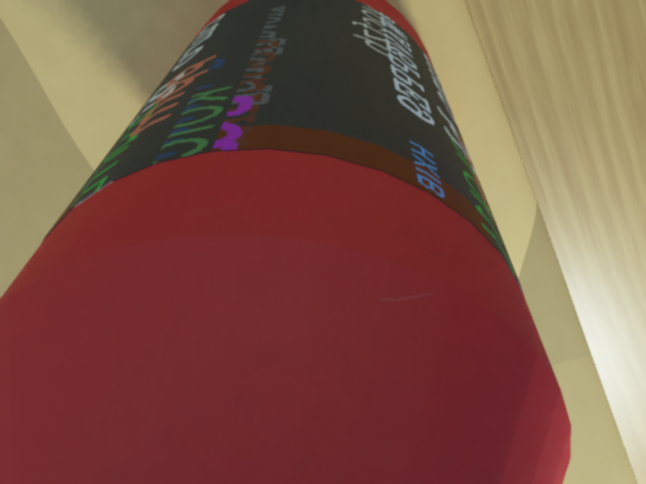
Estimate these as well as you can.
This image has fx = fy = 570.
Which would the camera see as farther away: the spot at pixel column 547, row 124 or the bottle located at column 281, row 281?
The farther one is the spot at pixel column 547, row 124.
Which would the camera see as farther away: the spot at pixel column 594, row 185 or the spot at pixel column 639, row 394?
The farther one is the spot at pixel column 639, row 394.
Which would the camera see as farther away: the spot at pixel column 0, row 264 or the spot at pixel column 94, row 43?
The farther one is the spot at pixel column 0, row 264.
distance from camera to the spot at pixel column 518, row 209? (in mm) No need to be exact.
Roughly 140 millimeters from the viewpoint.
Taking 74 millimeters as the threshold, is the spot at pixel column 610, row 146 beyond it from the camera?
Yes.
